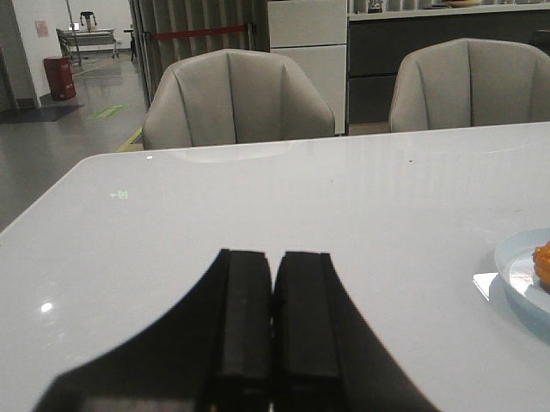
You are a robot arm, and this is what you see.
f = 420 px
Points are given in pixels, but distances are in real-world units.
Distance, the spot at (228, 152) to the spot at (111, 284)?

roughly 453 millimetres

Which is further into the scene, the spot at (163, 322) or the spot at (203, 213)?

Looks like the spot at (203, 213).

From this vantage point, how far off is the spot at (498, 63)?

It's roughly 1068 millimetres from the lens.

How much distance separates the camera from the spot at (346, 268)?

About 449 millimetres.

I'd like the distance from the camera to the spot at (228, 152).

About 858 millimetres.

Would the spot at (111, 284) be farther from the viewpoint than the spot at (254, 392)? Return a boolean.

True

